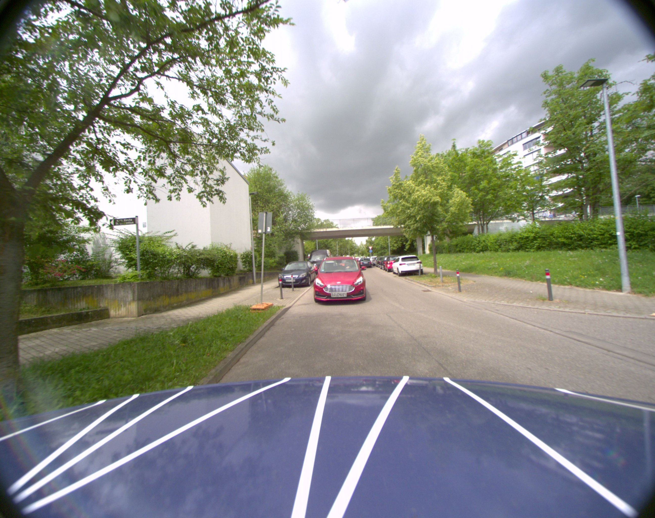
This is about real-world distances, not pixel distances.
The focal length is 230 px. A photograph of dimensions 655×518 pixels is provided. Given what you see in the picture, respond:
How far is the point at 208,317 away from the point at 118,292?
2526mm

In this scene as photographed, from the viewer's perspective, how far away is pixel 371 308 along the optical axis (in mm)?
7825

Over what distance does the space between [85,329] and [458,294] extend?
1190 centimetres

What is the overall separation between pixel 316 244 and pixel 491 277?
4646cm

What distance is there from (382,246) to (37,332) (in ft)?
200

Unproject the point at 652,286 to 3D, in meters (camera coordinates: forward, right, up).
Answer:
(6.30, 8.85, -0.68)

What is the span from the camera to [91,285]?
7795 mm

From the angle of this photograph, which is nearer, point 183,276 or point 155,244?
point 155,244

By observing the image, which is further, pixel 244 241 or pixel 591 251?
pixel 244 241

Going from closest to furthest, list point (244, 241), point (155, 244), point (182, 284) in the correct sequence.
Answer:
point (155, 244), point (182, 284), point (244, 241)

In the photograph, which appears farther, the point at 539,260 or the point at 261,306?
the point at 539,260

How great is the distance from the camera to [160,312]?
7419 millimetres

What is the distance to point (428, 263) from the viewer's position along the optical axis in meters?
23.6

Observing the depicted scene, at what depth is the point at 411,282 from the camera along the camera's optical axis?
13612 mm

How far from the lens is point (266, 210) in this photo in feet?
87.9

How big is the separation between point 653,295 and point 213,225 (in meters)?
16.8

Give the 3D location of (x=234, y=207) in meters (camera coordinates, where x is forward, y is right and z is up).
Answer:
(16.32, -6.72, 3.82)

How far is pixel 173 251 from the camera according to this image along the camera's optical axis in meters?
8.95

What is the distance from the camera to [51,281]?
7.08m

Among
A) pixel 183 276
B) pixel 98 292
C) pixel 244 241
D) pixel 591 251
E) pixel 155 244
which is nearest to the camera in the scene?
pixel 98 292

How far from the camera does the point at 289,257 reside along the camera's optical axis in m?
29.3

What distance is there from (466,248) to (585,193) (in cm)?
969

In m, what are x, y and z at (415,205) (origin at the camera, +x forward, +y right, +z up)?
(13.03, 4.93, 3.17)
